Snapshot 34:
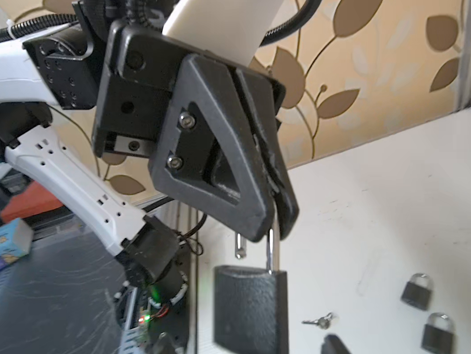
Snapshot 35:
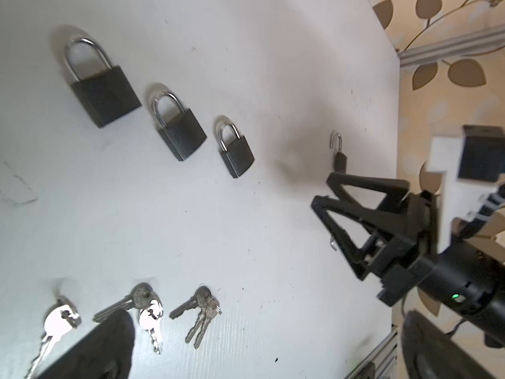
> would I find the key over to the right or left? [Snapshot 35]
left
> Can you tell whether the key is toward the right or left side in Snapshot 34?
right
